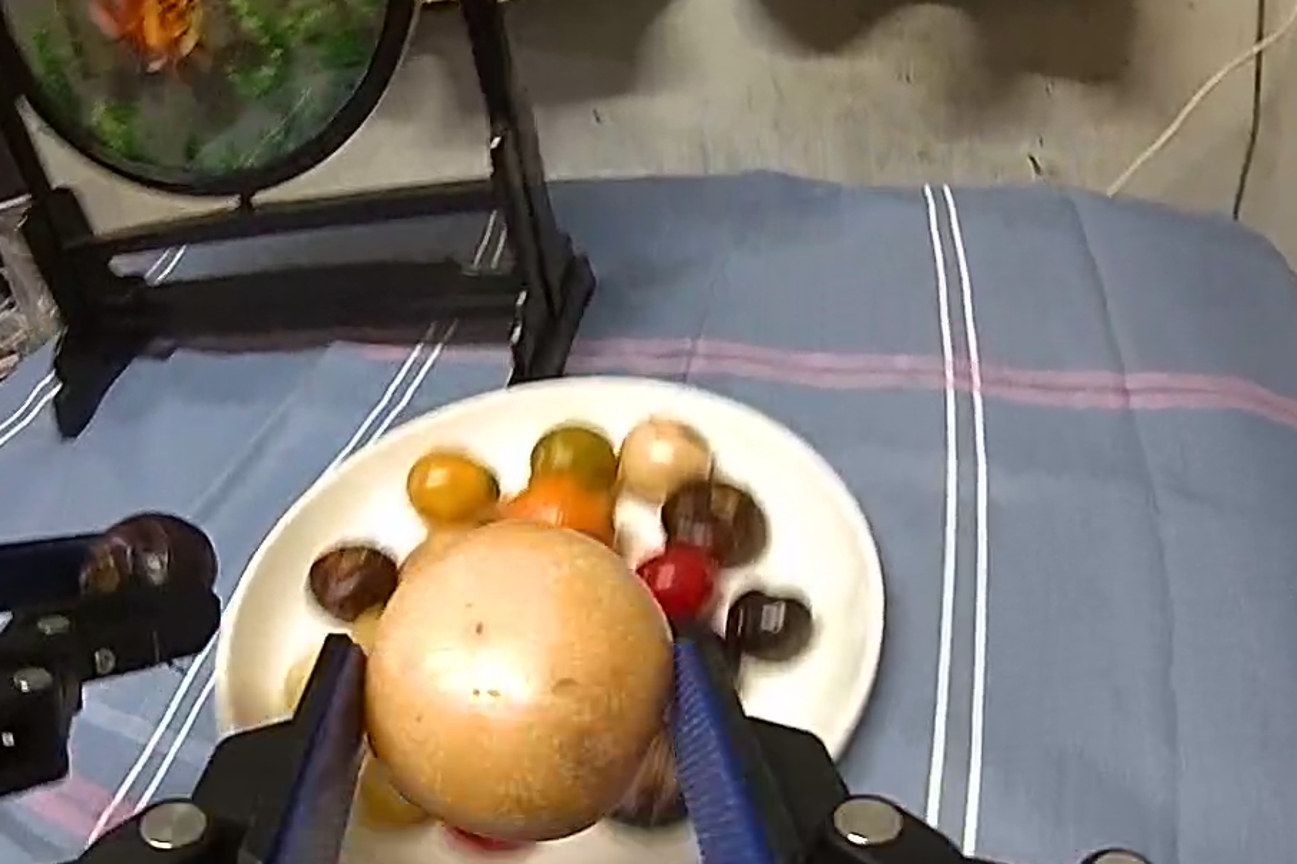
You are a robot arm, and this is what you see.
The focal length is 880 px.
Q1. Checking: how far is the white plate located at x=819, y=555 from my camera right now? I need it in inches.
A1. 12.7 inches

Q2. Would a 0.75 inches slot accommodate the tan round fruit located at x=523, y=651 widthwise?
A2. No

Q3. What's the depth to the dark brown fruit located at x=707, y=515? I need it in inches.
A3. 13.5 inches

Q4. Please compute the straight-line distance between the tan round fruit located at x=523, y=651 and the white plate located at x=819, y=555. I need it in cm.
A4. 24.3 centimetres

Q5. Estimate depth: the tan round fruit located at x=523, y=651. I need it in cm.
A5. 10.9 centimetres

